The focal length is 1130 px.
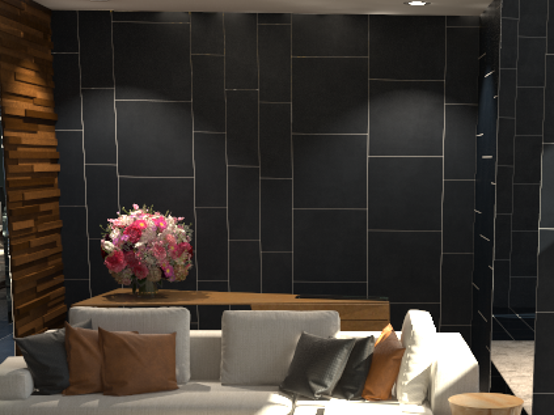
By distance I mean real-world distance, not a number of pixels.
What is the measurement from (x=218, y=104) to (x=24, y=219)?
176cm

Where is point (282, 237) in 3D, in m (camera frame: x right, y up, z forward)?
(0.04, -0.24, 8.90)

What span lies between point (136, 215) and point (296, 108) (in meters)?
1.52

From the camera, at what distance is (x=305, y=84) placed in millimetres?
8842

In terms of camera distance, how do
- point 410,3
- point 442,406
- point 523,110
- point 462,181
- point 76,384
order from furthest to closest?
point 462,181, point 410,3, point 523,110, point 76,384, point 442,406

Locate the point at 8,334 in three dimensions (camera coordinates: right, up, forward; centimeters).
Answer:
(-179, -86, 776)

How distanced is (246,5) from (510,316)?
292 cm

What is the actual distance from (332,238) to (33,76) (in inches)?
96.1

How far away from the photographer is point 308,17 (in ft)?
28.9

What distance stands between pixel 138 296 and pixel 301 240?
136cm

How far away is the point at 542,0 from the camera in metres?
7.43

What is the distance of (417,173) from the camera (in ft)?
28.9

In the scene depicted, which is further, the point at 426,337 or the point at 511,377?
the point at 511,377

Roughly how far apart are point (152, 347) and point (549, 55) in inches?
125

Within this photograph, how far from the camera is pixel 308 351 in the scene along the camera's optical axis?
21.1 feet

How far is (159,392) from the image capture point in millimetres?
6485

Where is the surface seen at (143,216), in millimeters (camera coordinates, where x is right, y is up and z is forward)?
(-936, -82, 8236)

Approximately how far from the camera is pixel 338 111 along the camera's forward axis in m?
8.83

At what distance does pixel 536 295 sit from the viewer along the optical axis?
751 cm

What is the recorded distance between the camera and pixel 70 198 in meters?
9.00

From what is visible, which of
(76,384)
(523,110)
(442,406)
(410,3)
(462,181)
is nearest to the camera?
(442,406)

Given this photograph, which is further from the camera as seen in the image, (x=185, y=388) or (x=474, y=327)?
(x=474, y=327)

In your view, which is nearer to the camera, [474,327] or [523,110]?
[523,110]
